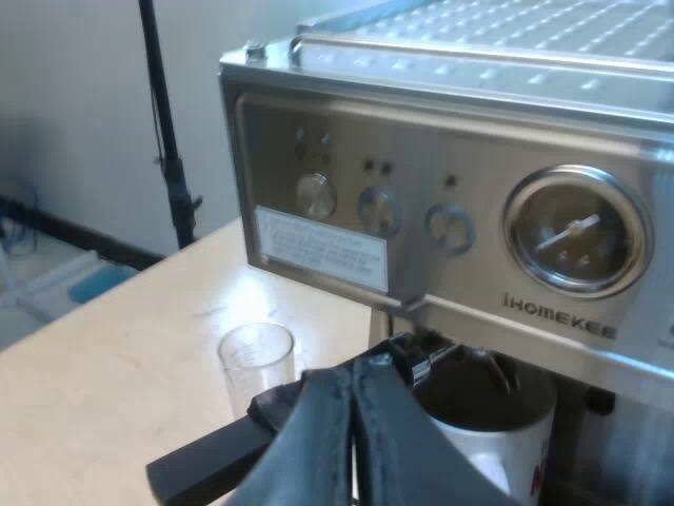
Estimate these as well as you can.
Question: Say which is more distant from the camera: the mug at pixel (495, 428) or the wooden table at pixel (136, 358).
(A) the mug (B) the wooden table
Answer: B

Question: how far away is the point at (108, 256) from the camera in this shot
(A) 4.08 m (B) 2.28 m (C) 7.32 m
Answer: B

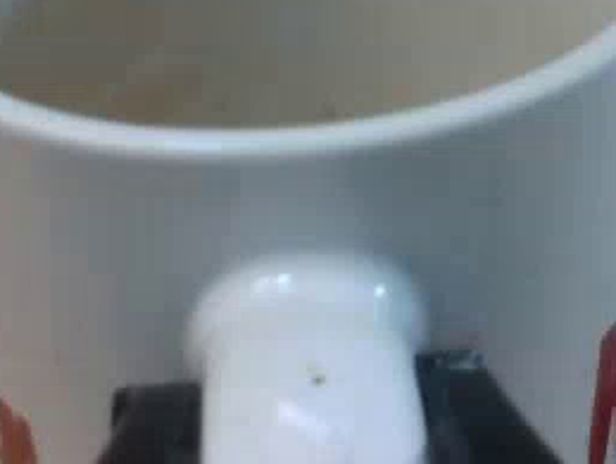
Question: Say which is more distant from the camera: the point at (134, 417) or the white mug at pixel (279, 96).
(A) the point at (134, 417) (B) the white mug at pixel (279, 96)
Answer: B

Question: how far away is the point at (591, 86) from the camera in this shot
(A) 0.26 m (B) 0.12 m
Answer: B

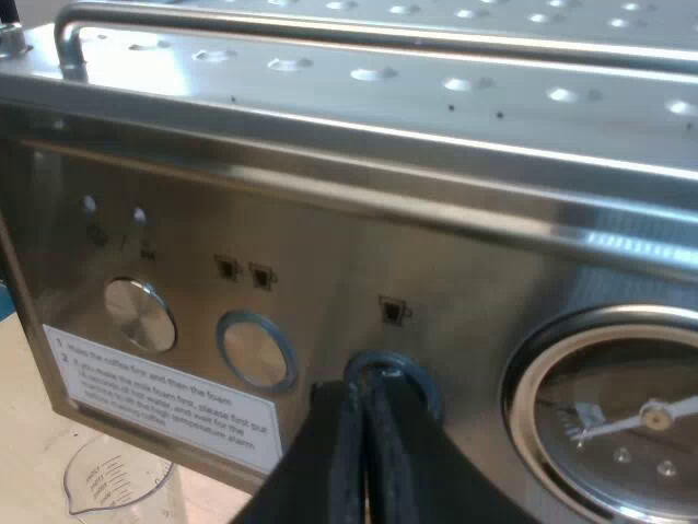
Question: Say which is more distant from the camera: the gauge at pixel (612, 420) or the white instruction label at pixel (163, 399).
(A) the white instruction label (B) the gauge
Answer: A

Question: how far away is the point at (352, 53) from the camera in this shot
(A) 0.06 m (B) 0.01 m (C) 0.13 m (D) 0.03 m
Answer: C

